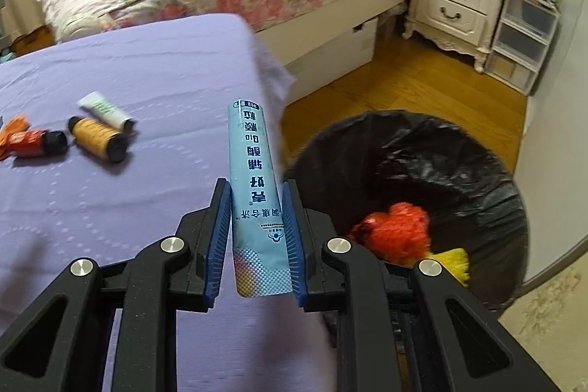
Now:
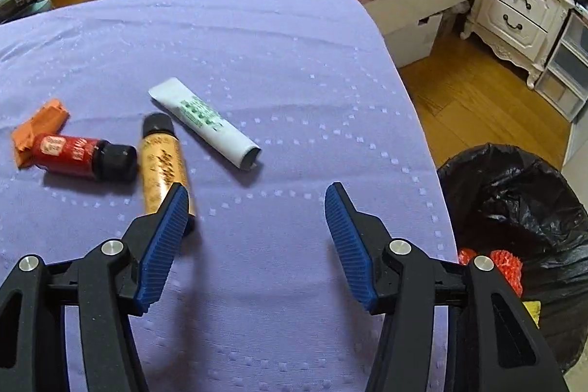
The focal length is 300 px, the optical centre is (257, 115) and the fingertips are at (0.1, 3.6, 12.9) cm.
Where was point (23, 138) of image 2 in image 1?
out of view
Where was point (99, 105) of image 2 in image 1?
[49, 115]
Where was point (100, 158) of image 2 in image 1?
[45, 140]
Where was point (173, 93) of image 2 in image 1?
[93, 99]
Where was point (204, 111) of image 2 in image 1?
[106, 106]
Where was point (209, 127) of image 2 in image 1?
[107, 114]
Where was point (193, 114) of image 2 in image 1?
[99, 108]
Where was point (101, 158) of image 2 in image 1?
[46, 139]
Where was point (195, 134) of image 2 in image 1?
[100, 120]
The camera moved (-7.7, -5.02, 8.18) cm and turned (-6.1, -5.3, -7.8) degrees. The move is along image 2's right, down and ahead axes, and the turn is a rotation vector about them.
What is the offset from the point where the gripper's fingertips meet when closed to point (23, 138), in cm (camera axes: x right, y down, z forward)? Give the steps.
Same point in image 1: out of view, so can't triangulate
Depth by eye ~ 16.3 cm
Right of the camera ~ -16.6 cm
Down from the camera ~ 1.7 cm
Offset = (right, down, depth) - fingertips = (-16.6, 1.7, 16.3) - (0.1, 3.6, 12.9) = (-16.7, -1.9, 3.4) cm
Would closing now pinch that exact spot? no
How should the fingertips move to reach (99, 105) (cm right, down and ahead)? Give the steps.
Same point in image 1: (49, 115)
Lens distortion: too large to triangulate
Depth by eye ~ 20.0 cm
Right of the camera ~ -11.7 cm
Down from the camera ~ -0.7 cm
Offset = (right, down, depth) - fingertips = (-11.7, -0.7, 20.0) - (0.1, 3.6, 12.9) = (-11.8, -4.3, 7.1) cm
Would closing now pinch that exact spot? no
